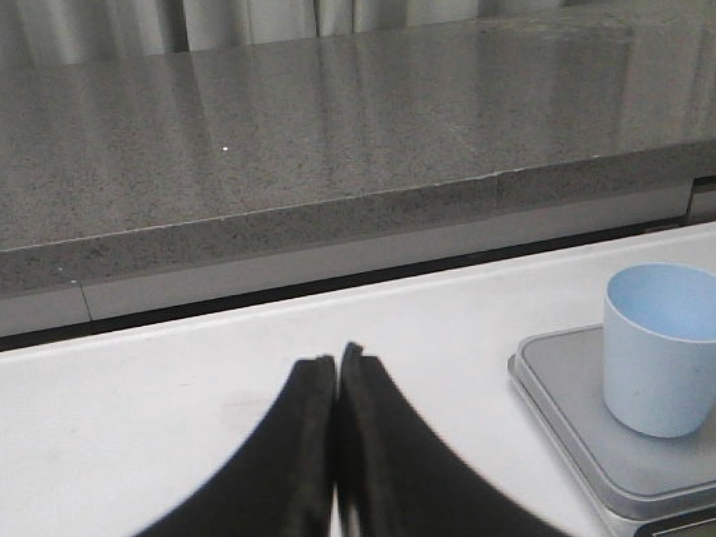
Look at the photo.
Q1. Less than 5.5 cm from the camera: is that where pixel (385,382) is? (yes/no)
A1. no

Q2. What is the true 3D distance from pixel (348,406) to pixel (428,448)? Report lengths in centimeters. Tell me briefly.
A2. Around 2.2 cm, point to point.

Q3. Which sits in front relative to the camera, pixel (348,406) or pixel (704,335)? Answer in a sentence.
A3. I'd say pixel (348,406).

Q4. How far does pixel (516,317) lie from the point of view of this shot? Report lengths in centimeters. Tell me briefly.
A4. 56.3 cm.

Q5. So how far is pixel (385,382) from pixel (644,437)? Report lengths in centimeters. Tell me briefly.
A5. Around 34.0 cm.

